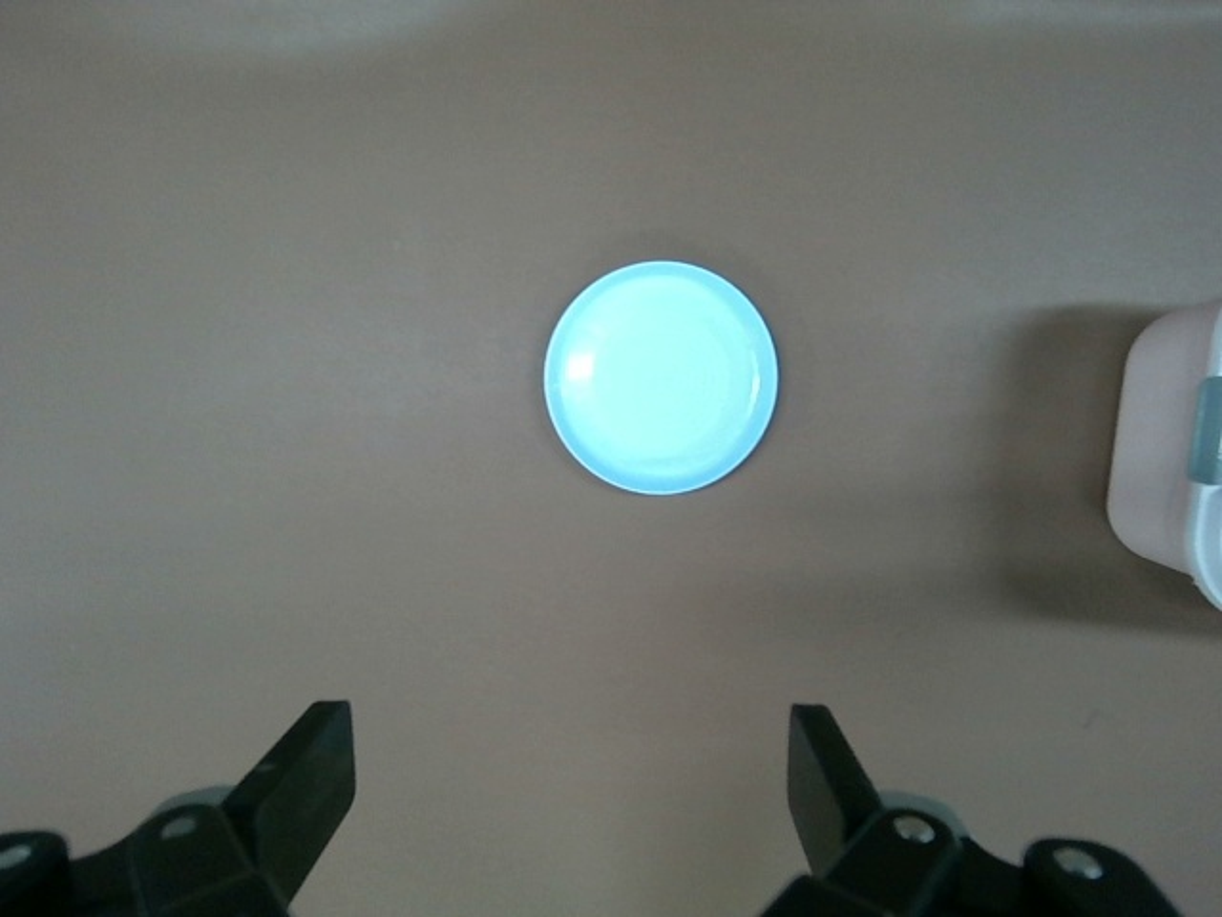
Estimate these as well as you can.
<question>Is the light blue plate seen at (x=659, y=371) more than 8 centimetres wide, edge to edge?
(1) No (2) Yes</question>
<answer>2</answer>
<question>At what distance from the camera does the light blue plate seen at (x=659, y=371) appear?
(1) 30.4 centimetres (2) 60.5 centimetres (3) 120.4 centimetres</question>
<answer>2</answer>
